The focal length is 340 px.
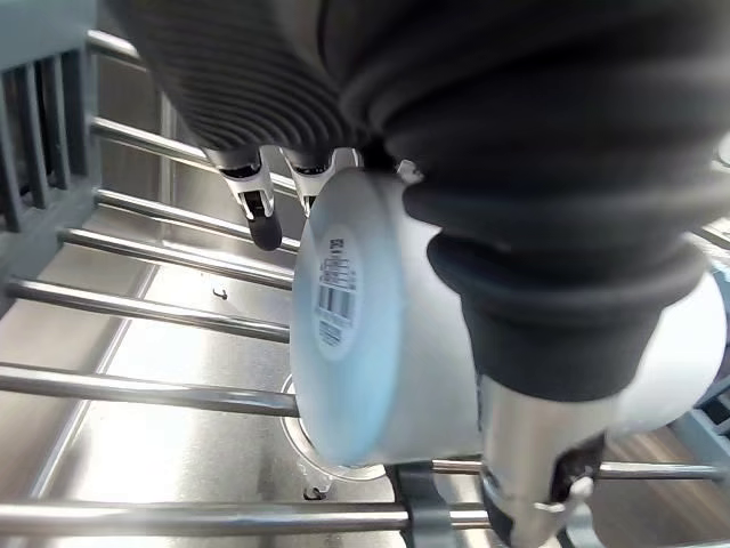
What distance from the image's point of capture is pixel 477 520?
122 millimetres

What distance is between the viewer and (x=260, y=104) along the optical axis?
0.250 feet

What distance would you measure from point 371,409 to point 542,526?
0.044 meters

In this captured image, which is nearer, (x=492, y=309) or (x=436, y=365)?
(x=492, y=309)

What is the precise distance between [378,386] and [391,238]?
37 mm

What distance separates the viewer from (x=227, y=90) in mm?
73

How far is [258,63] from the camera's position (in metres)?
0.064

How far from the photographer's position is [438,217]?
2.38 inches

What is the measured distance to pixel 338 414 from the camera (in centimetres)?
10.0

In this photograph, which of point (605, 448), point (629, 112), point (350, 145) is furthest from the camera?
point (350, 145)

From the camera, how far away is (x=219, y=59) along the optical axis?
0.212 ft

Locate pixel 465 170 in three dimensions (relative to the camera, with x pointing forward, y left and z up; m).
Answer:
(0.055, -0.015, 0.018)

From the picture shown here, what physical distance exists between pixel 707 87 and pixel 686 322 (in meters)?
0.122

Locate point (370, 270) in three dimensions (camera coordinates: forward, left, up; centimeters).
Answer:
(8.9, 0.1, 0.4)

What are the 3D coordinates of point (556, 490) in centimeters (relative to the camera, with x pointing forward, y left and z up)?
(6.8, -3.6, -4.1)

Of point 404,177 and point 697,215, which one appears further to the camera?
point 404,177

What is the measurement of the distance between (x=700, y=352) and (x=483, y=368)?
12.9 cm

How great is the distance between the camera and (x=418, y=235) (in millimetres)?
82

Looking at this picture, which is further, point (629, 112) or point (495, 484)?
point (495, 484)

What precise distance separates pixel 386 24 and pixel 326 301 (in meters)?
0.077

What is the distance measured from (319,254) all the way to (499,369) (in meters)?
0.073

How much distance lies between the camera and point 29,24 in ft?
0.315

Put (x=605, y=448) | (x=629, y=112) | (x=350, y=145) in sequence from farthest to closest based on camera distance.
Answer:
(x=350, y=145) → (x=605, y=448) → (x=629, y=112)
